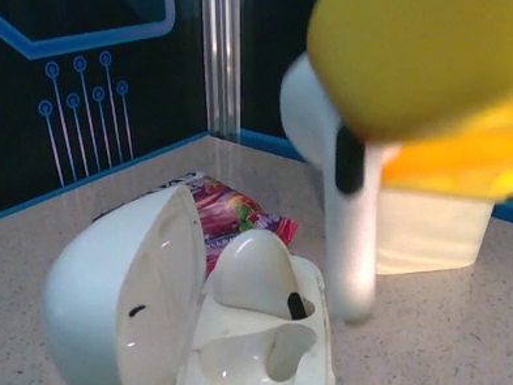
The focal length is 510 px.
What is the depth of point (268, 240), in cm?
8.0
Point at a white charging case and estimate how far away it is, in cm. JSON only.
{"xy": [144, 342], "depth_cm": 6.4}
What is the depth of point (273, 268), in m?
0.08
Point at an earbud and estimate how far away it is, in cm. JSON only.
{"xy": [253, 277], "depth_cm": 7.8}
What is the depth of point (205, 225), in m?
0.45
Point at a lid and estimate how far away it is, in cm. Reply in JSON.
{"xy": [123, 283], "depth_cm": 6.0}
